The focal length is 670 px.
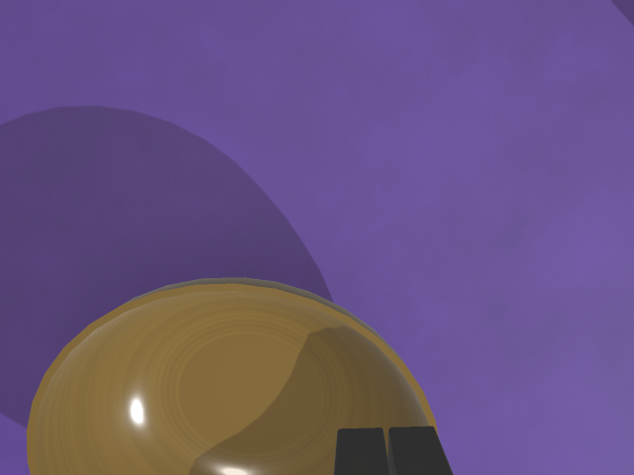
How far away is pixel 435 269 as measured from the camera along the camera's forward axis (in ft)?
1.004

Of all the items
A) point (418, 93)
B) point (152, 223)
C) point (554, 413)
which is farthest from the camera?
point (554, 413)

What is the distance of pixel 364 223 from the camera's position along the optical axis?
299 millimetres

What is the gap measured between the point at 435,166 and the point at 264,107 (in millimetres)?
77

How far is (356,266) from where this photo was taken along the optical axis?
12.07 inches

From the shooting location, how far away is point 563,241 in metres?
0.300

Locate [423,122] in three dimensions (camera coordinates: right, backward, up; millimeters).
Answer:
(45, -282, 49)

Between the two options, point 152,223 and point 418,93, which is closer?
point 418,93

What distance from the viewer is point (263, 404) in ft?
1.082

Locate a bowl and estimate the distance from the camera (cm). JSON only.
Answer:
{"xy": [218, 385], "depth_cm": 32.6}

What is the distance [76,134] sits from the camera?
0.287 metres

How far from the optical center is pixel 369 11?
0.266 metres

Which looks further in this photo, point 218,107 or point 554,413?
point 554,413

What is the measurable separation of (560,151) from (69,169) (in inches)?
8.37

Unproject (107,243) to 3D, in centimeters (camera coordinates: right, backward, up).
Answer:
(-9.5, -30.5, -0.3)

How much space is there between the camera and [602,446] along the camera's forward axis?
0.339 meters

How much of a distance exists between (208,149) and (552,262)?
0.163 metres

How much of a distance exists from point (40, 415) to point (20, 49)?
14.9cm
